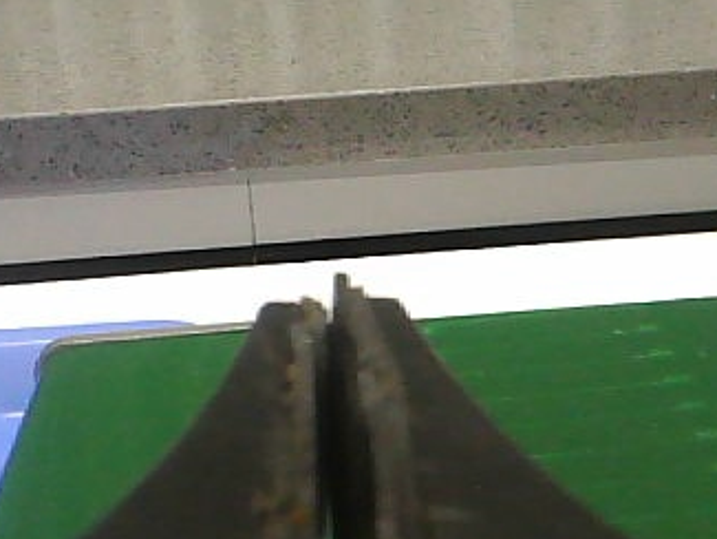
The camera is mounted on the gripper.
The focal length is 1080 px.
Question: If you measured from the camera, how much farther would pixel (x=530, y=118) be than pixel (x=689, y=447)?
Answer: Roughly 23.3 centimetres.

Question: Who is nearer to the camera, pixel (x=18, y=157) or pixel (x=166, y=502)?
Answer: Pixel (x=166, y=502).

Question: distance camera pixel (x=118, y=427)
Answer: Roughly 35.6 centimetres.

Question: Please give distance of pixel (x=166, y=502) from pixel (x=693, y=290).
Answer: Roughly 49.5 centimetres.

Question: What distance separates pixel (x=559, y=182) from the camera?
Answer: Roughly 59.0 centimetres.

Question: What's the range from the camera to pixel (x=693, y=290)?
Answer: Roughly 54.2 centimetres.

